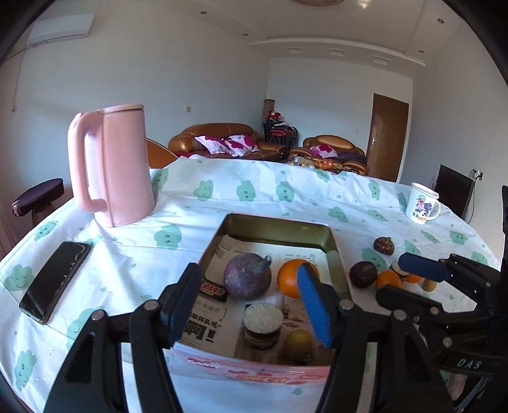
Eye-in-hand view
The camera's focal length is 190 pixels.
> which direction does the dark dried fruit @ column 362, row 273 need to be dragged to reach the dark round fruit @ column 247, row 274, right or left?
Left
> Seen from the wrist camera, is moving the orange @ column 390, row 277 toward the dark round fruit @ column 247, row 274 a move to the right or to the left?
Left
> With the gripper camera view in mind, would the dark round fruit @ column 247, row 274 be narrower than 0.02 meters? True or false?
False
